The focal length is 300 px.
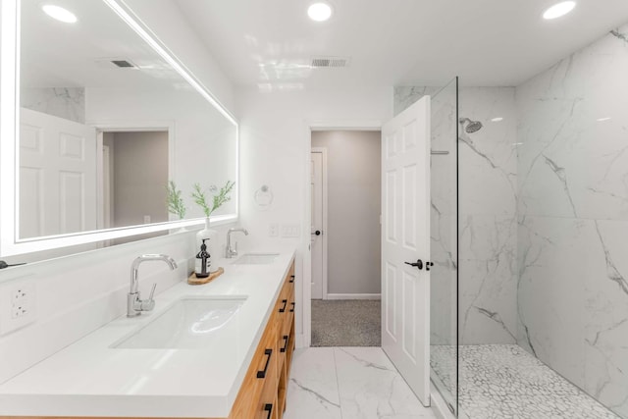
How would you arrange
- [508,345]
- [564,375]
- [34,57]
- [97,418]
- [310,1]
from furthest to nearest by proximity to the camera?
1. [508,345]
2. [564,375]
3. [310,1]
4. [34,57]
5. [97,418]

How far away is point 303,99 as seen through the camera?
9.14 ft

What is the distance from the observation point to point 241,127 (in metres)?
2.81

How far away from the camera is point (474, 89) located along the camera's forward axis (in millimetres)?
2764

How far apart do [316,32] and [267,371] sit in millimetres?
1918

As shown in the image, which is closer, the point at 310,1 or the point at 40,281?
the point at 40,281

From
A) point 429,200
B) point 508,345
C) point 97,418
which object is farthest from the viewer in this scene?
point 508,345

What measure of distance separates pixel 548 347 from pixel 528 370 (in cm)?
25

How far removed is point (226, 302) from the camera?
1.39m

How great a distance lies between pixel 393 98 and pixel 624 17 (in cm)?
148

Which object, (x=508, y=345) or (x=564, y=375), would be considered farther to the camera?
(x=508, y=345)

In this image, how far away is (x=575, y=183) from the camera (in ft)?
7.22

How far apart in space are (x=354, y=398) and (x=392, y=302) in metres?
0.77

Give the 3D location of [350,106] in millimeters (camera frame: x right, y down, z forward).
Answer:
(338, -947, 2785)

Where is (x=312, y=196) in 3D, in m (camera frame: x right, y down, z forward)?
(-0.02, -0.17, 4.12)

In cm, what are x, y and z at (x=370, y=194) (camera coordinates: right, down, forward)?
(77, -20, 411)

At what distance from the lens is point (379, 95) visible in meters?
2.78

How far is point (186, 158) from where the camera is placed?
1750 mm

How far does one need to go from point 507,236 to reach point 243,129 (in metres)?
2.62

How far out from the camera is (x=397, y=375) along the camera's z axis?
91.1 inches

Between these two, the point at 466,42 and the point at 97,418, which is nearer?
the point at 97,418

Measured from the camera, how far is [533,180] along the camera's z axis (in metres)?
2.59

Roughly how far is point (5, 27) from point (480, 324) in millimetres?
3401
